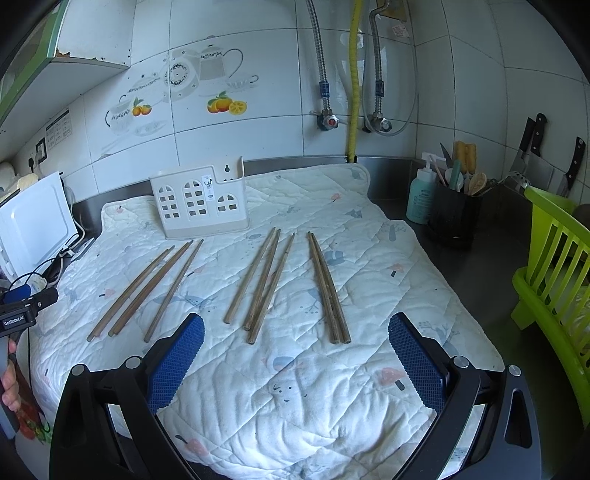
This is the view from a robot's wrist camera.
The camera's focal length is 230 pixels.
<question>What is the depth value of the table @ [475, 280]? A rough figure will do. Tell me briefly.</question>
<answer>The table @ [475, 280] is at a depth of 28 centimetres.</answer>
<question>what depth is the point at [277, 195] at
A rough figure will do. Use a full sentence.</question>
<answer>Judging by eye, the point at [277, 195] is 56 centimetres from the camera.</answer>
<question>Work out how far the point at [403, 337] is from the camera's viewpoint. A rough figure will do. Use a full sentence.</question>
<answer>Judging by eye, the point at [403, 337] is 9 centimetres from the camera.</answer>
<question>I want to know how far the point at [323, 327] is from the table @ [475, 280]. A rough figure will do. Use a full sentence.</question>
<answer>The 3D distance between the point at [323, 327] and the table @ [475, 280] comes to 27 centimetres.</answer>
